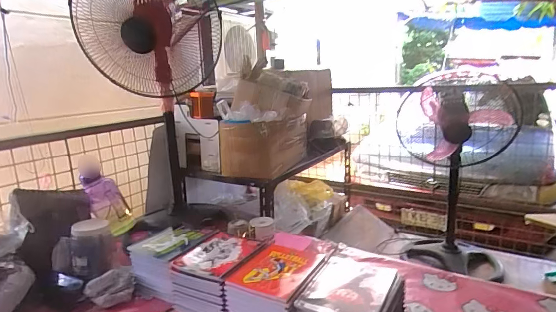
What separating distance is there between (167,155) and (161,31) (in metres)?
0.590

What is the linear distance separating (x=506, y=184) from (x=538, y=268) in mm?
868

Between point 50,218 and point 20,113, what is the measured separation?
1440 mm

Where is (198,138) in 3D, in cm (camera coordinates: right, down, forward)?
(-32.4, -7.2, 143.1)

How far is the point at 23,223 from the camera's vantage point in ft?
2.868

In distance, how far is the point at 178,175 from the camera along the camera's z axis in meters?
1.461

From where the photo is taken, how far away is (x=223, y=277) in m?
0.775

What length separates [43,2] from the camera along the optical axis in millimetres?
2056

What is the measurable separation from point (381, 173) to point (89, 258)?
210.6 cm

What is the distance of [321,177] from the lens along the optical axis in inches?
81.10

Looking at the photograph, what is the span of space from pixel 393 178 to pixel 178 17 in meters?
2.022

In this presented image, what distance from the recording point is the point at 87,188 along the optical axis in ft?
3.856

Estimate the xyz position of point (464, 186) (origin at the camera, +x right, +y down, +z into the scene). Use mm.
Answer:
(1212, 198, 2390)

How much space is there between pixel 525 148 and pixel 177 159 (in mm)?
2005

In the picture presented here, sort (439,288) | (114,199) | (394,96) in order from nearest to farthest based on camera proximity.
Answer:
(439,288), (114,199), (394,96)

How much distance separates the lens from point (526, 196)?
2.295m

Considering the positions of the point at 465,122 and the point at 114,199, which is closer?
the point at 114,199

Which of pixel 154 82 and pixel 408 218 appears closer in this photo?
pixel 154 82

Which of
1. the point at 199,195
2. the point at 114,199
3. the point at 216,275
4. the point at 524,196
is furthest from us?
the point at 524,196

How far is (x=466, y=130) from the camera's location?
1393mm

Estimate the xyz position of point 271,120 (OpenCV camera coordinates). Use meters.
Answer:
(-0.025, -0.130, 1.294)

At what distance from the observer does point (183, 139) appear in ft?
4.844

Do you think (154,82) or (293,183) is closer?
(154,82)
